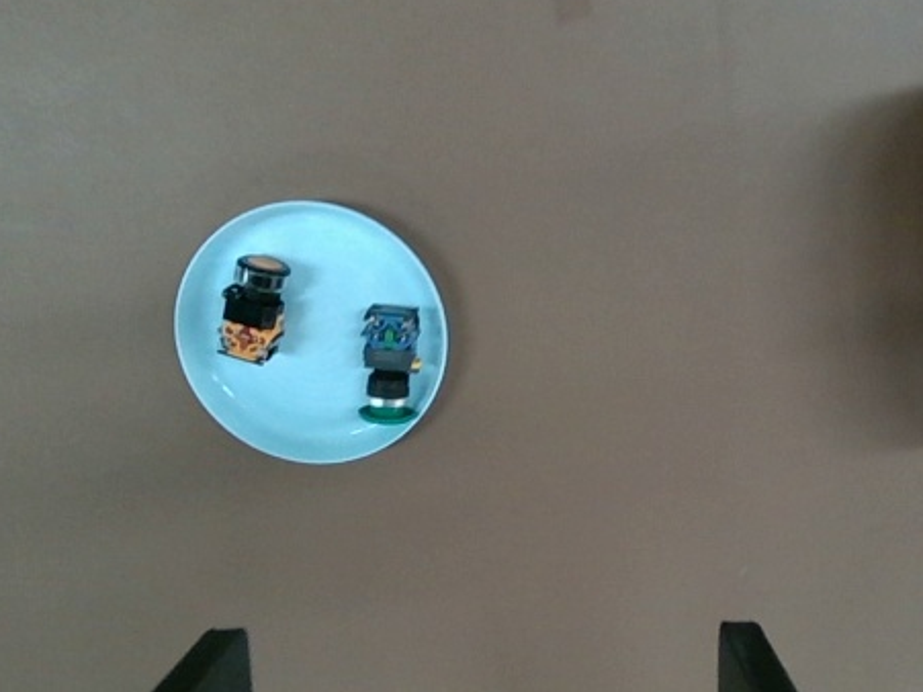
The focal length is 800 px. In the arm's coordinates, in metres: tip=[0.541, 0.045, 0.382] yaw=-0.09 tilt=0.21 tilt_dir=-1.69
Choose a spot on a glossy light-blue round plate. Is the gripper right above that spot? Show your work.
Glossy light-blue round plate: at (291, 406)
Spot straight below the gripper: (527, 265)
Gap right in the image ≈ -0.172 m
Gap up in the image ≈ -0.097 m
Image right, in the arm's axes = (cos(yaw), sin(yaw)) = (cos(-0.09), sin(-0.09)) = (0.996, -0.090)
Image up, in the arm's axes = (-sin(yaw), cos(yaw)) = (0.090, 0.996)
Move = gap right × image right + gap up × image up = -0.172 × (0.996, -0.090) + (-0.097) × (0.090, 0.996) = (-0.180, -0.081) m
New position = tip + move = (0.541, 0.045) + (-0.180, -0.081) = (0.361, -0.036) m
Length of the move = √((-0.180)² + (-0.081)²) = 0.197 m
Lined up (within 0.02 m)? 0.197 ≥ 0.02, so no
